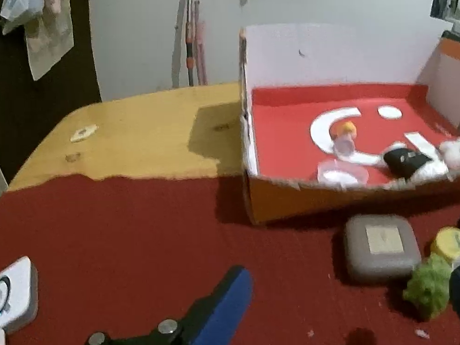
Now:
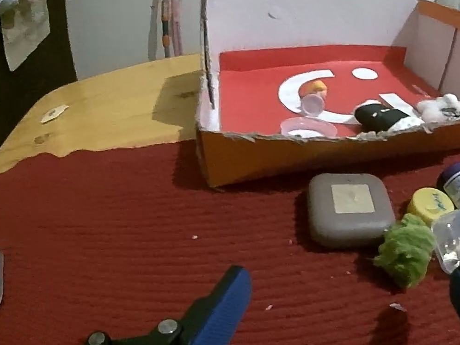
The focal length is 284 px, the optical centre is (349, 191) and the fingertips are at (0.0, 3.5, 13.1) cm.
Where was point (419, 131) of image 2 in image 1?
[443, 179]
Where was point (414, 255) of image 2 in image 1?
[437, 291]
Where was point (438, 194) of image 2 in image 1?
[459, 234]
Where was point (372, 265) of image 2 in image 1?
[401, 299]
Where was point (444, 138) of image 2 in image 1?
out of view
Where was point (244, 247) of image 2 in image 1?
[287, 280]
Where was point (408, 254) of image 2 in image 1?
[432, 289]
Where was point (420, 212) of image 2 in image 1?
[442, 252]
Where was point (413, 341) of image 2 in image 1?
out of view
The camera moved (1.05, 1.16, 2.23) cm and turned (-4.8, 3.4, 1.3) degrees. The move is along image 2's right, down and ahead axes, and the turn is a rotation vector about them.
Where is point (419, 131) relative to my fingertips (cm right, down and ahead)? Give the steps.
In image 1: (443, 179)
Lens distortion: small
Corrected for the turn = (443, 179) rotated by (4.8, -3.4, -1.3) degrees = (425, 154)
Shift in y = 154 - 131 = 23 px
Pixels from centre = 154 - 191 = -37 px
Depth = (focal length · move down - pixels from centre · move ahead) / shift = (284 · 1.16 - (-37) · 2.23) / 23 = (329.44 - (-82.51)) / 23 = 411.95 / 23 = 17.9 cm
Right of the camera ≈ 4.6 cm
Down from the camera ≈ -3.9 cm
From the fingertips = (right, down, depth) - fingertips = (4.6, -3.9, 17.9) - (0.0, 3.5, 13.1) = (4.6, -7.4, 4.8) cm
Would the fingertips close on that exact spot? no
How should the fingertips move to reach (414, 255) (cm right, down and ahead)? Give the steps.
In image 1: (437, 291)
Lens distortion: too large to triangulate
Depth ≈ 13.0 cm
Right of the camera ≈ 3.1 cm
Down from the camera ≈ 3.1 cm
From the fingertips = (right, down, depth) - fingertips = (3.1, 3.1, 13.0) - (0.0, 3.5, 13.1) = (3.1, -0.4, -0.1) cm
Would the fingertips close on that exact spot? maybe
